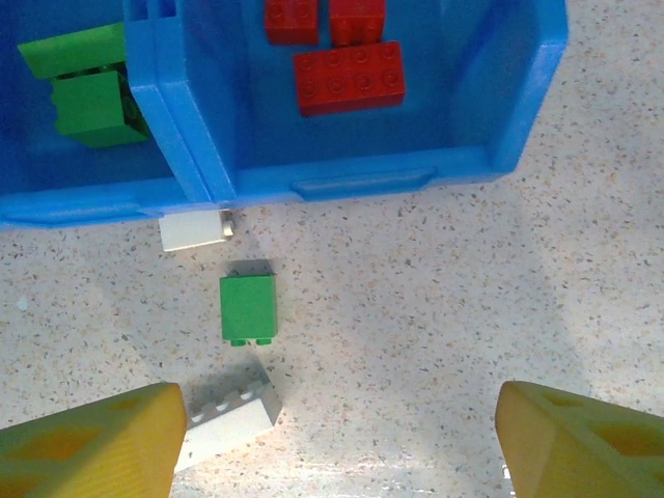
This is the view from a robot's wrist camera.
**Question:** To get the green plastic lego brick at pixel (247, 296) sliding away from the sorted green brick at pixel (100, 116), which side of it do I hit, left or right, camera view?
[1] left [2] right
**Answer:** [1] left

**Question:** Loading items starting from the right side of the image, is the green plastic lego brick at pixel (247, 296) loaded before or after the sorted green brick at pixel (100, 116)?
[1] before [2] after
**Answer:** [1] before

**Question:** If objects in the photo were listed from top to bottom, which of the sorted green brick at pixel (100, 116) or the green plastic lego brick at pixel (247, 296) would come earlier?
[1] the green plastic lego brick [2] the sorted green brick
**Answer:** [2] the sorted green brick

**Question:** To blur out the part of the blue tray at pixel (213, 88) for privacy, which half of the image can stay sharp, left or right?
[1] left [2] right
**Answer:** [2] right

